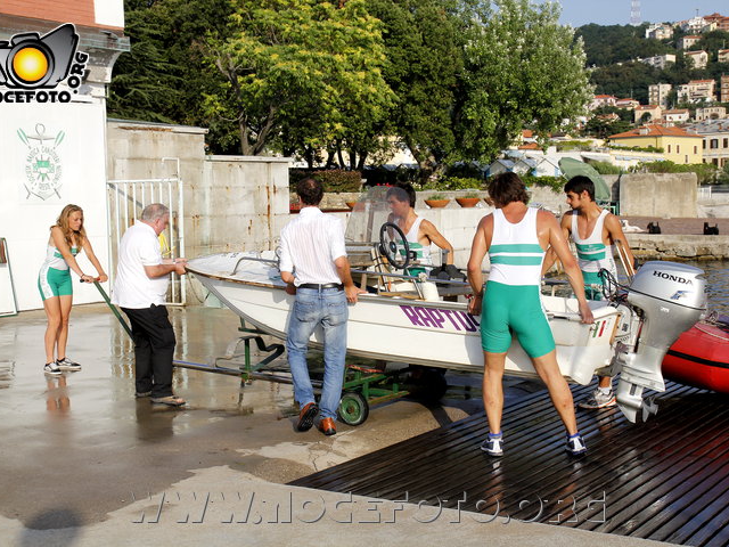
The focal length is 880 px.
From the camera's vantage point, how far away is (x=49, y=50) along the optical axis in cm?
1253

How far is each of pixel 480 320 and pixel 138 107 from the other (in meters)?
28.2

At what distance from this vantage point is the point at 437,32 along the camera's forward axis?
48.0 meters

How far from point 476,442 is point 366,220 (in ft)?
8.98

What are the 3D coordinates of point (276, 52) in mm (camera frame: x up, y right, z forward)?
(8386, -3359, 33339)

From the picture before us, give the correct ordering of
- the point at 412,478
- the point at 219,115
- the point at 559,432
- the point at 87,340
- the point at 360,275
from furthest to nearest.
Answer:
the point at 219,115
the point at 87,340
the point at 360,275
the point at 559,432
the point at 412,478

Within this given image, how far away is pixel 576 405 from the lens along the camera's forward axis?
7.73 m

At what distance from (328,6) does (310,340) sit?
100ft

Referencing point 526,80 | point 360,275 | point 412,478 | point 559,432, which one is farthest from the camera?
point 526,80

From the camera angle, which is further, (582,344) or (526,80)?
(526,80)

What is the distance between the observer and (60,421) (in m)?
7.03

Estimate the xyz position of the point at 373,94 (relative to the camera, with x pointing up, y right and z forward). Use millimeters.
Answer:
(7676, 366, 37501)

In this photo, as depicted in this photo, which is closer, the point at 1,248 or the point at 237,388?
the point at 237,388

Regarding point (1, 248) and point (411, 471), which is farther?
point (1, 248)

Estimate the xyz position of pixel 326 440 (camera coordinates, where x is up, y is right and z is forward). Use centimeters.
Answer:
(-125, -28, 654)

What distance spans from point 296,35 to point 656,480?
30.5 metres

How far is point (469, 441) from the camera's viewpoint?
6517mm

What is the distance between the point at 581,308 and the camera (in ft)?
20.1

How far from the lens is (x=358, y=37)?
36.7 metres

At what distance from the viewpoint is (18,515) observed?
486cm

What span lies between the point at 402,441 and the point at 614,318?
1819 mm

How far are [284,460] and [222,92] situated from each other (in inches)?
1312

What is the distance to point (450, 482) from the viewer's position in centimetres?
555
